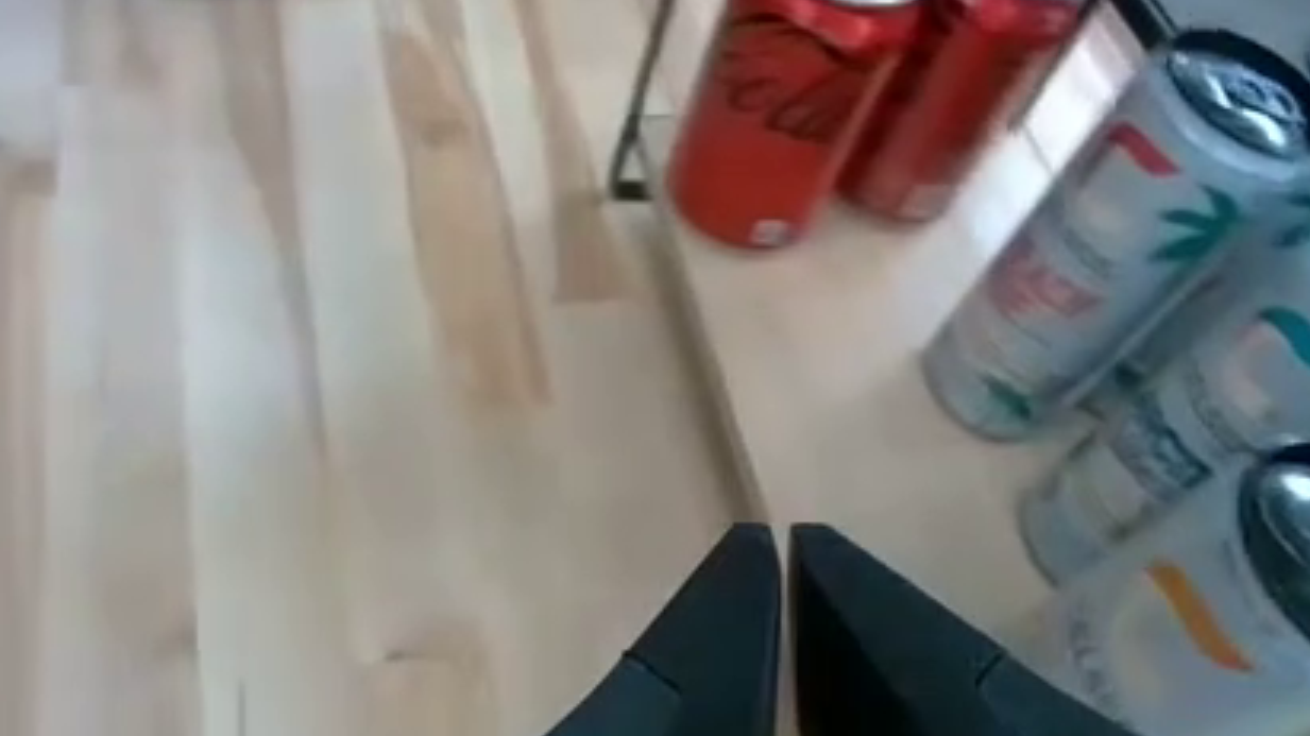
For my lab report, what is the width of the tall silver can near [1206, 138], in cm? About 5.1 cm, judging by the image.
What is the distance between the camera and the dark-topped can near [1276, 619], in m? Close to 0.198 m.
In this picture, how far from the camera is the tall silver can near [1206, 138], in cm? It's about 28.5 cm away.
